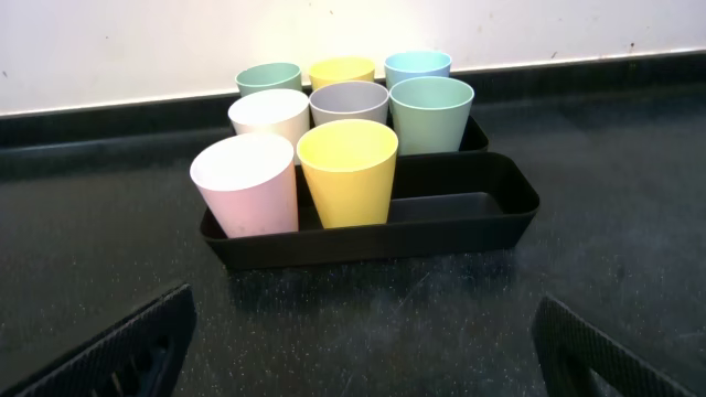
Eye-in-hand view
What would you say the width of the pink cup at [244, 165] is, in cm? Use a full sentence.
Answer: The pink cup at [244, 165] measures 6.6 cm across.
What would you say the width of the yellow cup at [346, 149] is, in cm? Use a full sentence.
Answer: The yellow cup at [346, 149] measures 6.3 cm across.
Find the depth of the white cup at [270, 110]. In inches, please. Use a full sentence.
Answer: The white cup at [270, 110] sits 13.6 in from the camera.
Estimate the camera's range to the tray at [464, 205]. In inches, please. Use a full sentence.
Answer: The tray at [464, 205] is at a depth of 12.8 in.
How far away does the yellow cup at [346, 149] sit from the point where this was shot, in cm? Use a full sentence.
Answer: From the viewpoint of this photo, the yellow cup at [346, 149] is 29.6 cm away.
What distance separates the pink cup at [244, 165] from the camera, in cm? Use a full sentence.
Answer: Along the camera's viewing axis, the pink cup at [244, 165] is 28.0 cm out.
